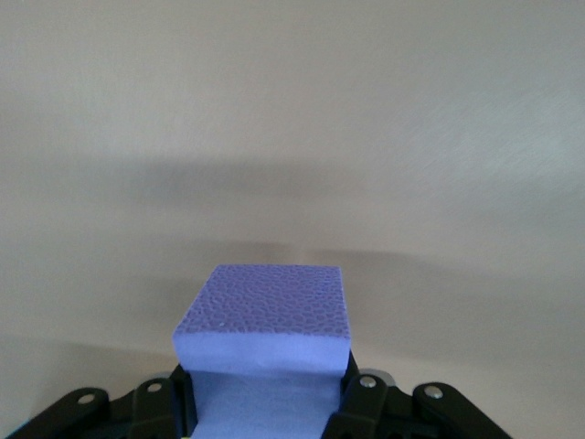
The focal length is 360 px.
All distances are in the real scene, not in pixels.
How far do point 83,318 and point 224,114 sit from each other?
0.635ft

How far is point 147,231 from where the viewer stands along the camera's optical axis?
25.6 centimetres

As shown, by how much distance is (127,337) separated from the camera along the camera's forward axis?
0.890 ft

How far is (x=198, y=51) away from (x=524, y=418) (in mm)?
328

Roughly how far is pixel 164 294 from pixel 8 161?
0.16 metres

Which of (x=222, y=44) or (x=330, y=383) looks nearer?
(x=330, y=383)

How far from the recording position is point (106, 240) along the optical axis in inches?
10.32

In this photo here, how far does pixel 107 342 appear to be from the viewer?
27.5 centimetres

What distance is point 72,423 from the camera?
0.10 m

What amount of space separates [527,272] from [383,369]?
0.11 metres

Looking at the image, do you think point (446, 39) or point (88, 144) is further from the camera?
point (88, 144)

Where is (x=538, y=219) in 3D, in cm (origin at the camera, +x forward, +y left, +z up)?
(21.6, -15.1, 0.1)

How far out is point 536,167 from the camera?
21.2cm

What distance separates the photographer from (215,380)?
0.384ft

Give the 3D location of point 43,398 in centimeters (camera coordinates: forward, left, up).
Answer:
(29.4, 21.0, -14.8)

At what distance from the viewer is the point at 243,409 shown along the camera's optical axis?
0.12m

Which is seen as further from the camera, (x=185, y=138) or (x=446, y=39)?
(x=185, y=138)

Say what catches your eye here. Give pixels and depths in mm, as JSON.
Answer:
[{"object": "purple block", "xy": [266, 321], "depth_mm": 118}]
